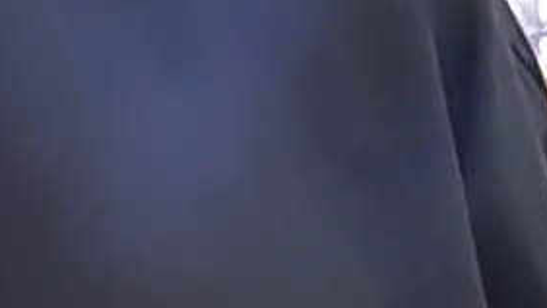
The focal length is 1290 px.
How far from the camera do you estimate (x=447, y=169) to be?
0.650 ft

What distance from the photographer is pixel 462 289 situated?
192 millimetres

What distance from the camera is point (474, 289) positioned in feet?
0.633

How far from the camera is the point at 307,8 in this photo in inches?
7.62

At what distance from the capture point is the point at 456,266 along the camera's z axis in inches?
7.60

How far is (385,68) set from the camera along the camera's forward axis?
198mm

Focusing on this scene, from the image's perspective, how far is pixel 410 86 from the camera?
20.0cm

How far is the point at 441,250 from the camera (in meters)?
0.192
